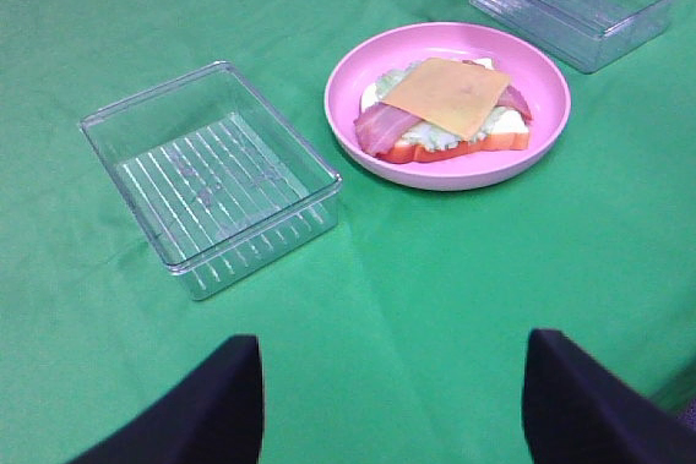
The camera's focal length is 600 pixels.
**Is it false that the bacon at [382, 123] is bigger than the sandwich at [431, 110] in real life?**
yes

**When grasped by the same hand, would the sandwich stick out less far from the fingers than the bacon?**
no

